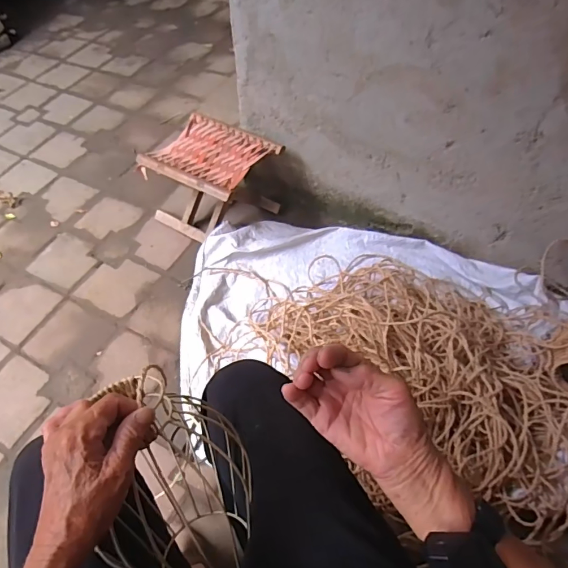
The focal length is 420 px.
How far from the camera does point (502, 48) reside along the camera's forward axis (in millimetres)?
904

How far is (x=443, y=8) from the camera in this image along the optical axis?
0.898 metres

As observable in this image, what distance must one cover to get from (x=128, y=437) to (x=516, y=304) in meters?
1.120

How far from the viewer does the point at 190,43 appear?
2248 mm

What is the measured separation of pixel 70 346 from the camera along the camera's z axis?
3.488ft

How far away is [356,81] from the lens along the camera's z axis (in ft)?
3.537

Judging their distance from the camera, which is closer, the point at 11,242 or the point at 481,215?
the point at 481,215

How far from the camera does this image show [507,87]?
3.127ft

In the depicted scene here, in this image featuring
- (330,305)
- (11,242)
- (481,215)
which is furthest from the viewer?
(11,242)

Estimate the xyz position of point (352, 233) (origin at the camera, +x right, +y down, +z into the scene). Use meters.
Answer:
(0.197, -0.138, 1.319)

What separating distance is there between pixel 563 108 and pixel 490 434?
0.660 m

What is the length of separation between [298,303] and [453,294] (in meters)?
0.392

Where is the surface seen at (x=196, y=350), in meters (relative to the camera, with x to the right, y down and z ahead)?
(-0.220, 0.169, 1.008)

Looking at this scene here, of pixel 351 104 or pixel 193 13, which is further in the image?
pixel 193 13

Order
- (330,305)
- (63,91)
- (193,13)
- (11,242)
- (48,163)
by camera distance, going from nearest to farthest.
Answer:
(330,305) → (11,242) → (48,163) → (63,91) → (193,13)

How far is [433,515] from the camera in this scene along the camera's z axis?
1.108 ft

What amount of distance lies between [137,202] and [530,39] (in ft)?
3.650

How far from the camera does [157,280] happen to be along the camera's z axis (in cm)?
121.4

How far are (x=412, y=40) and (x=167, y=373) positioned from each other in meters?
0.906

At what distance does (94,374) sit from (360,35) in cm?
98.9

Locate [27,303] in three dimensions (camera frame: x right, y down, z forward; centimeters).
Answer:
(-75.2, 6.0, 115.7)

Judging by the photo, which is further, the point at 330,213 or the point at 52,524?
the point at 330,213

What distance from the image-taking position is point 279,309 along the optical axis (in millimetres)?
1136
